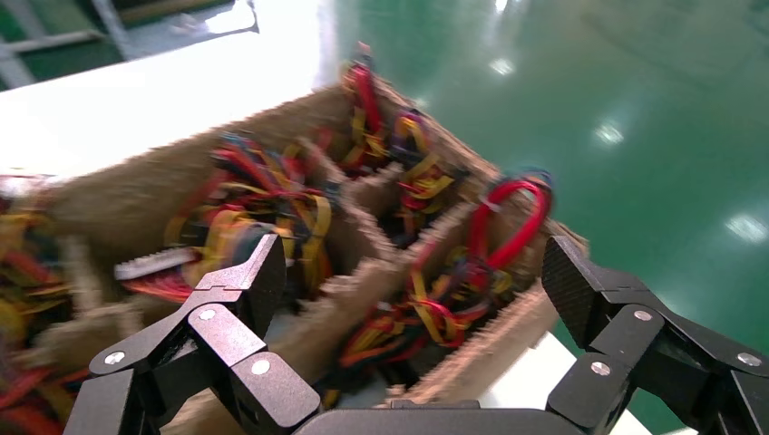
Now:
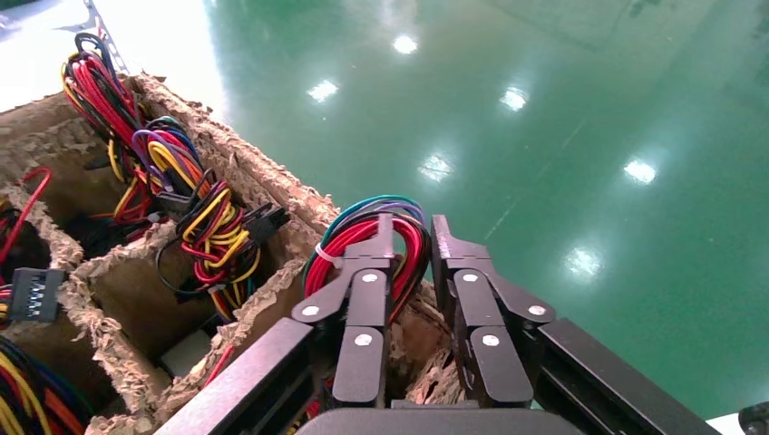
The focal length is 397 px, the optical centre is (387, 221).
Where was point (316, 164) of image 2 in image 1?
hidden
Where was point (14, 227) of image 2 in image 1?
[303, 158]
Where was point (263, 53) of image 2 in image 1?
[376, 62]
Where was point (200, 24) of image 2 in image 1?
[325, 32]
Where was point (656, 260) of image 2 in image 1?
[746, 312]
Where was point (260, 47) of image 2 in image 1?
[374, 57]
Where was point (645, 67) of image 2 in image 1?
[766, 113]
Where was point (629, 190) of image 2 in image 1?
[726, 237]
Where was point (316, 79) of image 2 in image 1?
[420, 90]
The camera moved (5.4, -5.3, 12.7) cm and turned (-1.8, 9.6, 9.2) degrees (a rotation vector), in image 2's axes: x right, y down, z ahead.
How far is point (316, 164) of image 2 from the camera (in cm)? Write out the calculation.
In image 1: hidden, so can't triangulate
Depth by eye: about 151.5 cm
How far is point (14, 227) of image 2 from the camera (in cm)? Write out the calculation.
In image 1: (303, 158)
Lens distortion: small
Corrected for the turn = (303, 158) rotated by (1.8, -9.6, -9.2) degrees = (219, 162)
Disparity in x = 219 - 14 = 205 px
Pixels from centre = 219 - 387 = -168 px
Depth = (focal length * move right - pixels from centre * move ahead) / disparity = (397 * 5.4 - (-168) * 12.7) / 205 = (2143.8 - (-2133.6)) / 205 = 4277.4 / 205 = 20.9 cm
